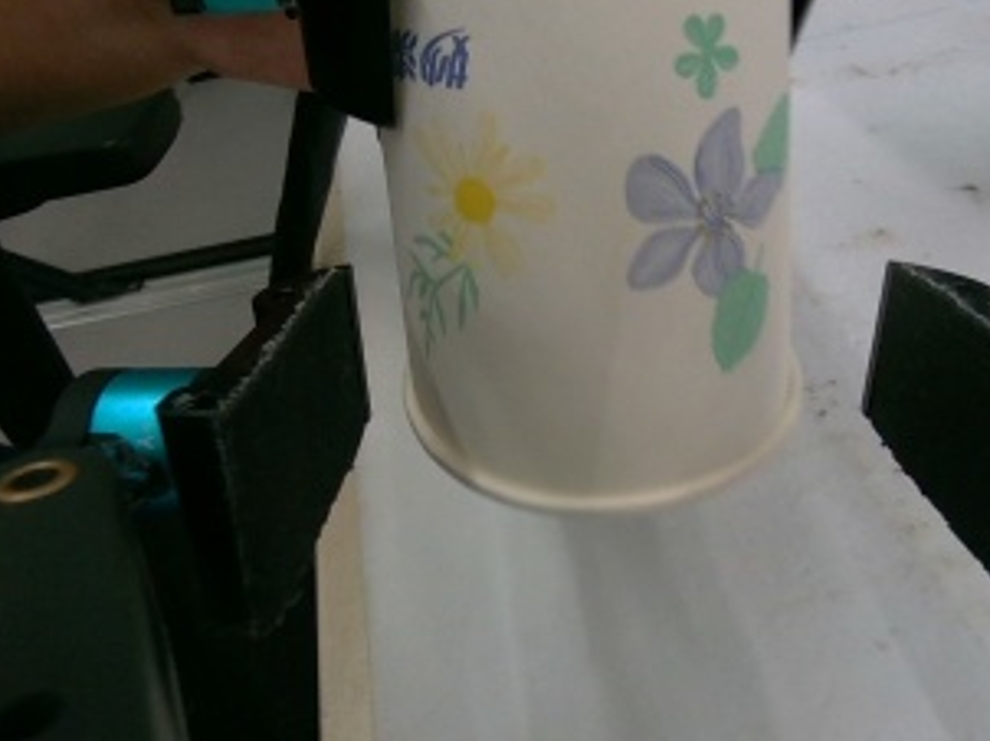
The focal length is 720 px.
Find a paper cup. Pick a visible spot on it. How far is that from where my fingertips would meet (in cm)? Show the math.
Where the fingertips would meet: pixel (616, 388), depth: about 11.2 cm
Paper cup: pixel (588, 142), depth: about 8.4 cm
Ahead = object depth - fingertip depth = 8.4 - 11.2 = -2.8 cm
Right of the fingertips: about -0.5 cm
Down from the fingertips: about -3.1 cm
Distance = sqrt(ahead^2 + right^2 + down^2) = sqrt((-2.8)^2 + (-0.5)^2 + (-3.1)^2) = 4.2 cm
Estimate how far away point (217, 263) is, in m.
1.466
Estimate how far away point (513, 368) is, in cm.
9.8
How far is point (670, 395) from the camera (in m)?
0.098
